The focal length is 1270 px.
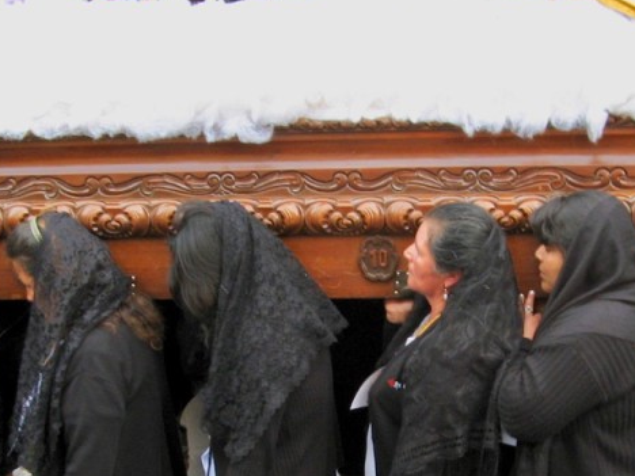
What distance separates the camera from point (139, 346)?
3.04 m

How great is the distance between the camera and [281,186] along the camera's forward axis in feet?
10.3

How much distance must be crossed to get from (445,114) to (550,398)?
2.59ft

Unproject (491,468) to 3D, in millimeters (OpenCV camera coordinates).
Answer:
(390, 516, 2801)

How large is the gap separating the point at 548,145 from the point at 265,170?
2.28ft

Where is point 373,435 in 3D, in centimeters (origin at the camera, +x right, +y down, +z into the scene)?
(13, 46, 295)

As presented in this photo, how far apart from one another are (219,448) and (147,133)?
2.60ft

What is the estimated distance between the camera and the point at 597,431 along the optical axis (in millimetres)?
2662

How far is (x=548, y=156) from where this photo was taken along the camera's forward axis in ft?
10.0

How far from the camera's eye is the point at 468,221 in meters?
2.75

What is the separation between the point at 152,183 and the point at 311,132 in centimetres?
43

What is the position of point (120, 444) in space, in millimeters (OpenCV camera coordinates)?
(-467, 489, 2990)

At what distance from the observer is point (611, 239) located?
266 centimetres

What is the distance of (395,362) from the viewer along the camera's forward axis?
9.36ft

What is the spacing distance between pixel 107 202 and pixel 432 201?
82 centimetres

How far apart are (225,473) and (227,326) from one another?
0.35m

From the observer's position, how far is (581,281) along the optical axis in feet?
8.74

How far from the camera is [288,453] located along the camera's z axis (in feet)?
9.65
